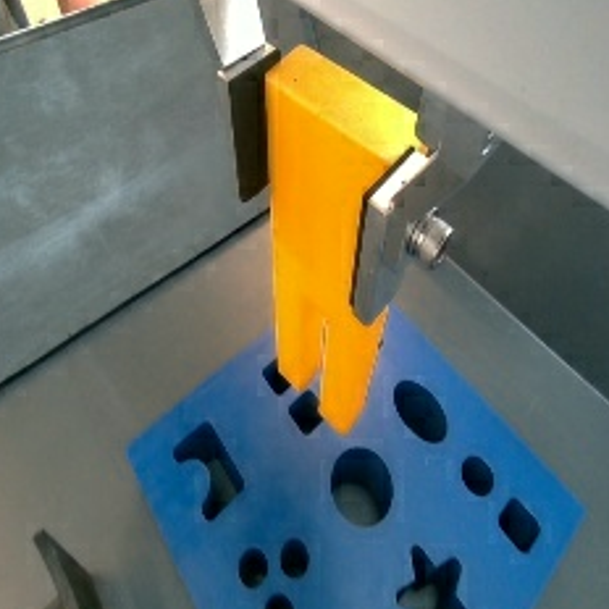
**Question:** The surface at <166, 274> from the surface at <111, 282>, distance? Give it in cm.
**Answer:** 5.4

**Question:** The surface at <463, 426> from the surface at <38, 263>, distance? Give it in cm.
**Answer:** 38.5

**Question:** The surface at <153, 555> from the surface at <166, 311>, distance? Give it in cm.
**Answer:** 17.7

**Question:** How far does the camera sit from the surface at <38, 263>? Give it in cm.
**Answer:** 37.2

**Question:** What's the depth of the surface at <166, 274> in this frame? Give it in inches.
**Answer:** 16.7

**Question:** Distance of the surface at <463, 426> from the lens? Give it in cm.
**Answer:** 30.7

